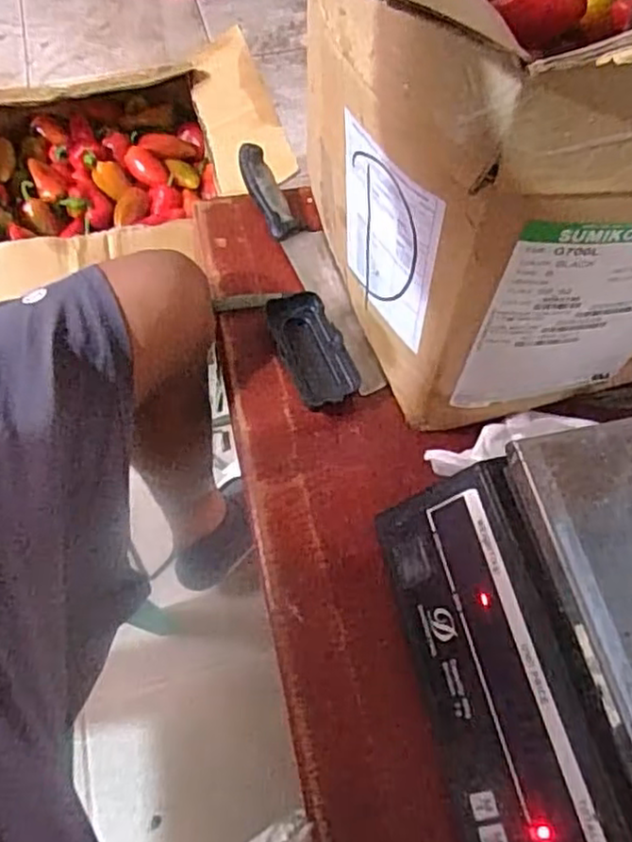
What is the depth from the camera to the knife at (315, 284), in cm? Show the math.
Edge pixels: (240, 148), (349, 401)
Real size across the view ≈ 25.9 cm
Size in the image = sqrt((349 - 240)^2 + (401 - 148)^2) = 275 px
Focal length ≈ 690 px
Distance from the camera = focal length * real size / size in the image = 690 * 25.9 / 275 = 65.0 cm
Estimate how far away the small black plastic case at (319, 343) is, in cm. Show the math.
Edge pixels: (285, 295), (338, 407)
Real size across the view ≈ 10.8 cm
Size in the image = sqrt((338 - 285)^2 + (407 - 295)^2) = 124 px
Distance from the camera = focal length * real size / size in the image = 690 * 10.8 / 124 = 60.1 cm
